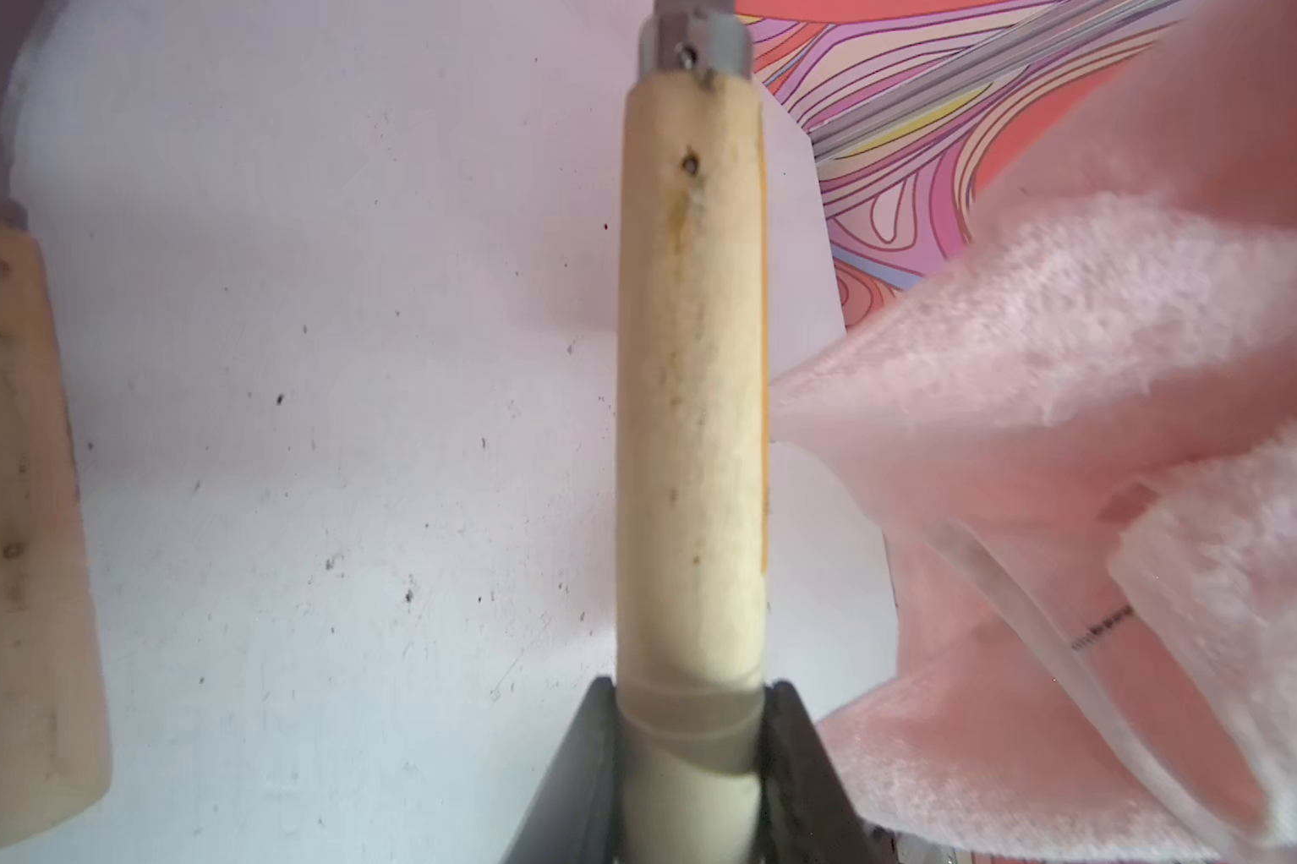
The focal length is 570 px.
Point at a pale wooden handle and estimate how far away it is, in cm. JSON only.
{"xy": [692, 478], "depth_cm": 8.0}
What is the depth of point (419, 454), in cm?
22.7
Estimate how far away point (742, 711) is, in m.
0.080
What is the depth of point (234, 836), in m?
0.159
